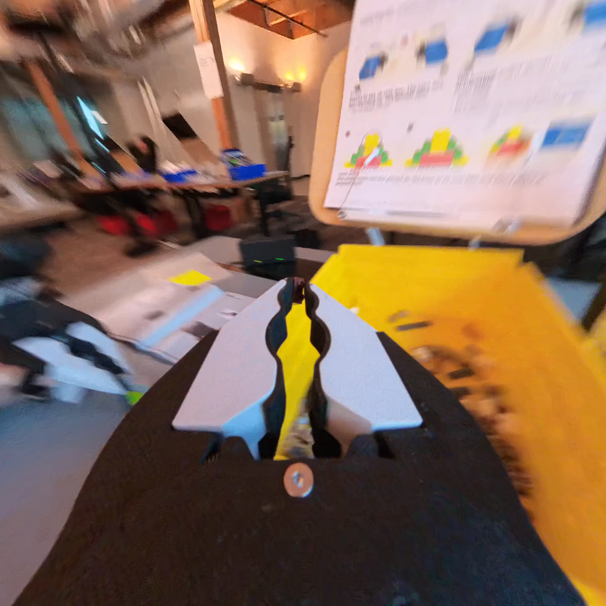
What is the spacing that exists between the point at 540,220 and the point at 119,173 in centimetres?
431.4

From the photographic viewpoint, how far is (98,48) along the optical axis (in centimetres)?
460.9

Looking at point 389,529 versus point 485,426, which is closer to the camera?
point 389,529

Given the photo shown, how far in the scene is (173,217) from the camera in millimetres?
3672

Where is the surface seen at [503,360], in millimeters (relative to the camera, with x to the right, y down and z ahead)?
(210, 60, 266)

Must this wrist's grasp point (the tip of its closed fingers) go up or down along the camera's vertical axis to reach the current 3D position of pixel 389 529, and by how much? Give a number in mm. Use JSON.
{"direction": "down", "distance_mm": 52}

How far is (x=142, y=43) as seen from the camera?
4642mm

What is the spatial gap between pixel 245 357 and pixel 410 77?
39.7 centimetres

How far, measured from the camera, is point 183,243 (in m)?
3.24

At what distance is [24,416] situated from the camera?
0.30 metres

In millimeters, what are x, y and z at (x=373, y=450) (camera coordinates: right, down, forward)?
(16, 34, 58)

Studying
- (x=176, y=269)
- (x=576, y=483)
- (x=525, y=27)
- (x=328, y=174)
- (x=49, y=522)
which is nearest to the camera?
(x=576, y=483)

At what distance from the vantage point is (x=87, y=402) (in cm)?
30.7

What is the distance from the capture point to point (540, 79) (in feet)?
0.81

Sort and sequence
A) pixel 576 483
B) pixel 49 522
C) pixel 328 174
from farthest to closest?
pixel 328 174 > pixel 49 522 > pixel 576 483

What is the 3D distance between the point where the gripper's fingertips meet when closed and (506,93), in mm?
314

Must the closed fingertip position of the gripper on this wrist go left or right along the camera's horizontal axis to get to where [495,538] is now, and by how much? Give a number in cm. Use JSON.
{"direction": "right", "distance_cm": 3.4}

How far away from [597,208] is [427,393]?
315 mm

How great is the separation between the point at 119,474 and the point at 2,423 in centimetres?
40.6

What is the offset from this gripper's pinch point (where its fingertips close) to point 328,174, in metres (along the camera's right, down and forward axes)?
(0.041, -0.184, 0.237)

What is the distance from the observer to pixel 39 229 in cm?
129.5

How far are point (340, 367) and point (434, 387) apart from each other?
0.03 m

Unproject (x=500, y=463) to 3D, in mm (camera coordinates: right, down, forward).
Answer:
(44, 36, 56)

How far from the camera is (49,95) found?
4751mm

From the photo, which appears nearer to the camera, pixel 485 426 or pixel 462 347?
pixel 485 426

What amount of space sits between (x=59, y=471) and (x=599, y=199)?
56.8cm

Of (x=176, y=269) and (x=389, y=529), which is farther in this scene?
(x=176, y=269)
